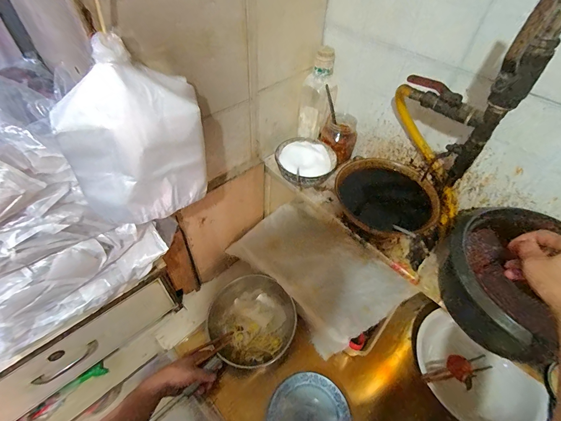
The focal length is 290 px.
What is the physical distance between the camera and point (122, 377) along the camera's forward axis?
2.846 ft

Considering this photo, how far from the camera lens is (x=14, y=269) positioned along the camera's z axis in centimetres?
46.2

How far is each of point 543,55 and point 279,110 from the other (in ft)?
1.570

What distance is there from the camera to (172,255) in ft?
2.341

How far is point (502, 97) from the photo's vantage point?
0.401 m

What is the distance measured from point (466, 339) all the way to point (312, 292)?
40.1 centimetres

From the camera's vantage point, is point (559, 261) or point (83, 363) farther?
point (83, 363)

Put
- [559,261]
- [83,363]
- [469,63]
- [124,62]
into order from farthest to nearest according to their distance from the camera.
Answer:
[83,363]
[469,63]
[124,62]
[559,261]

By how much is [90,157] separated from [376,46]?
0.556 meters

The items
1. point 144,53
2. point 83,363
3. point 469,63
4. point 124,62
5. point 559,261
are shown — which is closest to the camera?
point 559,261

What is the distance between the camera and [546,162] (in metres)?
0.485

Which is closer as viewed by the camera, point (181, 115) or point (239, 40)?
point (181, 115)

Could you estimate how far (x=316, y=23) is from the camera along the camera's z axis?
620 millimetres

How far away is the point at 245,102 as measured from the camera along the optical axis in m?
0.606

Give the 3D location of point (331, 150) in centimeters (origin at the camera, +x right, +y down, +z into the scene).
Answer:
(12.3, -14.4, 69.2)

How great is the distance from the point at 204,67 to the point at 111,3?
0.162m

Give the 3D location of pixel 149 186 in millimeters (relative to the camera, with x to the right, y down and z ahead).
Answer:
(-205, -38, 449)

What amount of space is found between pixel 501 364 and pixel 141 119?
92.0 centimetres

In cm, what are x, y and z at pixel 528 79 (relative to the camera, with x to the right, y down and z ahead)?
(32.2, -17.0, 37.4)

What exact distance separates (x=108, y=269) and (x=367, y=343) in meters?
0.578

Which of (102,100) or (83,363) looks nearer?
(102,100)

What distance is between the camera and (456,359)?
708mm

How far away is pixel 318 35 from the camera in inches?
25.50
